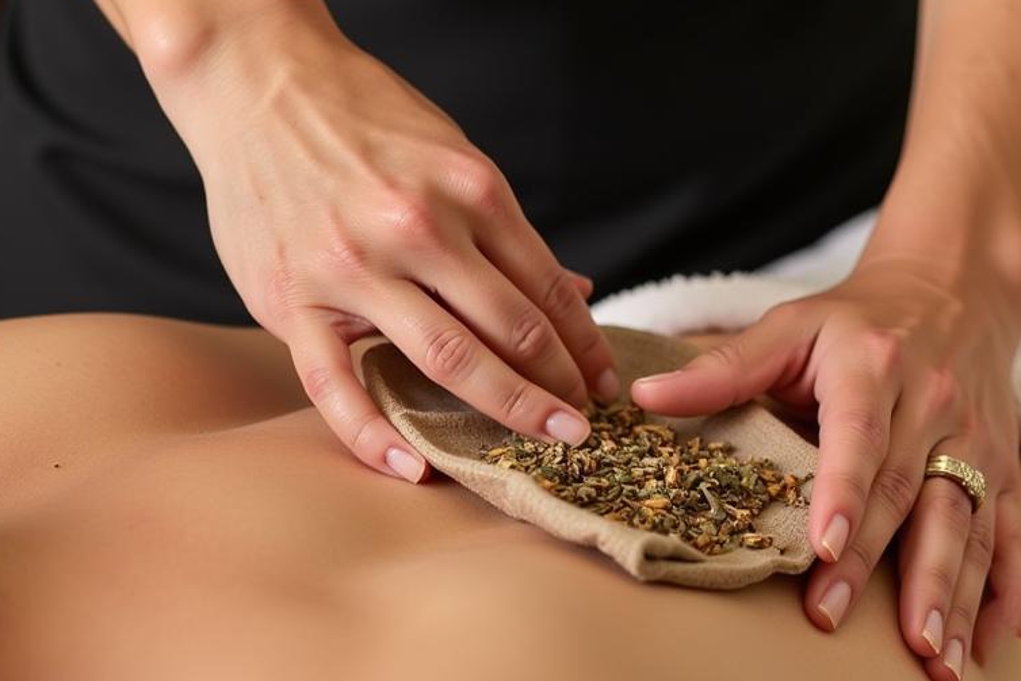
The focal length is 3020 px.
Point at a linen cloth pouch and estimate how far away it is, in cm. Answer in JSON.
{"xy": [574, 521], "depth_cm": 98.3}
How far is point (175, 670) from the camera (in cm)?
93.4
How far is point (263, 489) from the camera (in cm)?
101.4
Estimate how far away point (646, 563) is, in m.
0.967
